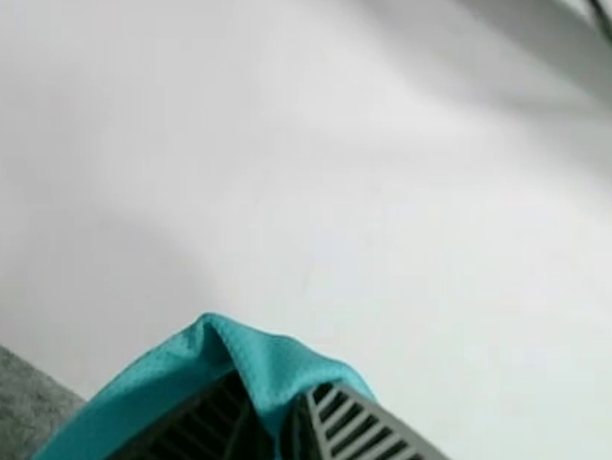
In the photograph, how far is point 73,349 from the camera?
0.247 m

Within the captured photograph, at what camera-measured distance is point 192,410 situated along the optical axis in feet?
0.355

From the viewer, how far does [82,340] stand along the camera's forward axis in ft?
0.807

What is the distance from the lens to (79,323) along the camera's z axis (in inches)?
9.67

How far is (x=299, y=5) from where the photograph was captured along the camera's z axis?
230 millimetres

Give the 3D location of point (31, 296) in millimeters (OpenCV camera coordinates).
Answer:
(-101, 25, 246)

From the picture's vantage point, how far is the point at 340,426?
0.343ft

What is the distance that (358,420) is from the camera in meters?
0.106

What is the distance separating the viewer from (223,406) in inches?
4.51

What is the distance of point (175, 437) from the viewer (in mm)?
102
